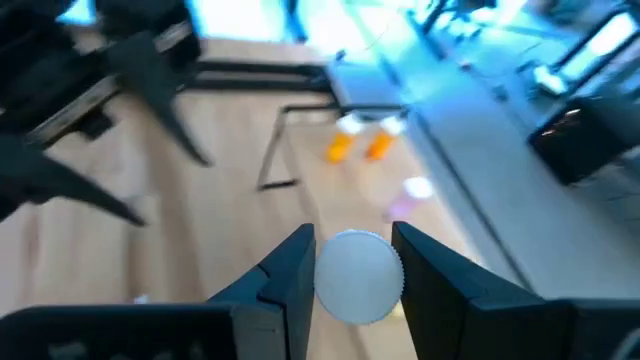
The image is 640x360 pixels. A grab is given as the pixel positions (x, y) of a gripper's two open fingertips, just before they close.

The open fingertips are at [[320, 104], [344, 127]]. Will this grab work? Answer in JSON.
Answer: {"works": false, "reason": "finger_hits_object"}

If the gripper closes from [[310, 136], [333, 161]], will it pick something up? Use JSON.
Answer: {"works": false, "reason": "misses"}

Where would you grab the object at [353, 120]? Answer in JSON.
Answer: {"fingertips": [[325, 130], [358, 150]]}

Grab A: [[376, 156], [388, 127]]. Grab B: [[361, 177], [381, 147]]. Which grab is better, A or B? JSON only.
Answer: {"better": "A", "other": "finger_hits_object"}

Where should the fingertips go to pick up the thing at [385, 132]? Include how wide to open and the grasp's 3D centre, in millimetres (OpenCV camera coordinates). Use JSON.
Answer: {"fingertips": [[363, 129], [400, 148]], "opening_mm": 56, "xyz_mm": [75, -55, 431]}

